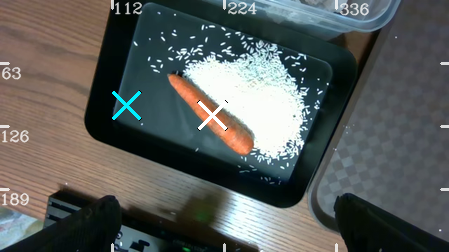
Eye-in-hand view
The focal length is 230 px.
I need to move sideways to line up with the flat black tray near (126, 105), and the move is 13.1 centimeters to the left.
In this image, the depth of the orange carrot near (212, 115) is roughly 27.1 centimeters.
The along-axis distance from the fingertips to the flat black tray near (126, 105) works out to 21.1 centimeters.
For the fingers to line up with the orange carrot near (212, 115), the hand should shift 1.5 centimeters to the left.
